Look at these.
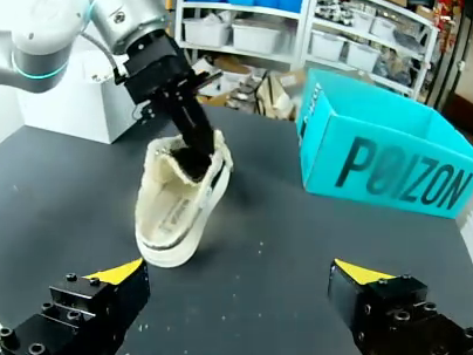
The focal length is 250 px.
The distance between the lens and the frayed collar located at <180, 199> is 34.8 centimetres.
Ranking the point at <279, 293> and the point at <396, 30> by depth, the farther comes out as the point at <396, 30>.
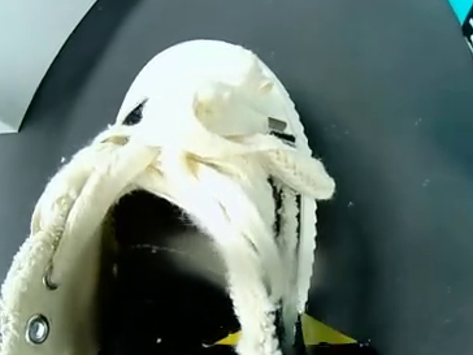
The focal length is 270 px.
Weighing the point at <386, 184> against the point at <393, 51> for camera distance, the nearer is the point at <386, 184>.
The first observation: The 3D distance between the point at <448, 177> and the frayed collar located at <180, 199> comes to 48.9 centimetres.
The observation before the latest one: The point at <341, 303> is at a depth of 9.3 centimetres.
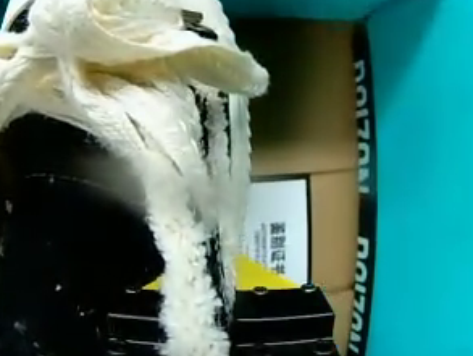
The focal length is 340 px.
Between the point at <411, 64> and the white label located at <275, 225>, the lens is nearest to the point at <411, 64>.
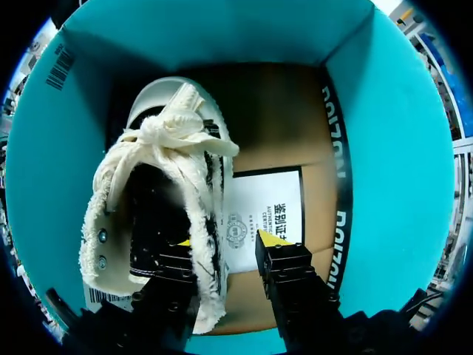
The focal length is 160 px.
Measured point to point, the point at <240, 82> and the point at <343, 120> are 12.8 centimetres apart.
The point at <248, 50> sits 13.4 centimetres from the camera.
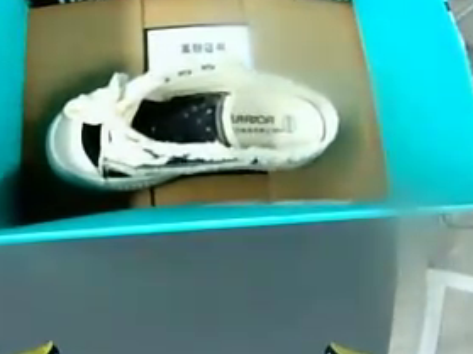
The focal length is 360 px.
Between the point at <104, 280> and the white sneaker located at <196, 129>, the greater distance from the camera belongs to the point at <104, 280>.
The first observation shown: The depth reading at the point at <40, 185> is 36.5 centimetres.
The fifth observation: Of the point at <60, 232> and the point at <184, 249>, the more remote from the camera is the point at <184, 249>.
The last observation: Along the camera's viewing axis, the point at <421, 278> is 41.7 centimetres out.
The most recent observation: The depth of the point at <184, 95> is 28.8 centimetres.
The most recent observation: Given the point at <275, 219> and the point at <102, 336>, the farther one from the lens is the point at <102, 336>.
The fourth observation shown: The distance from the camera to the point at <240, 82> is 16.2 centimetres.
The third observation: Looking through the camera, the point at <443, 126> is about 19.4 centimetres away.
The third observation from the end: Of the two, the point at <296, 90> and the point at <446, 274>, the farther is the point at <296, 90>.
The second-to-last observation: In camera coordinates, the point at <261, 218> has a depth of 16.2 centimetres.
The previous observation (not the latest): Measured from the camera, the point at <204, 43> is 11.4 centimetres away.
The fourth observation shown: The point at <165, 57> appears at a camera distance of 12.0 centimetres.
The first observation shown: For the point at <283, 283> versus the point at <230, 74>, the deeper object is the point at <230, 74>.
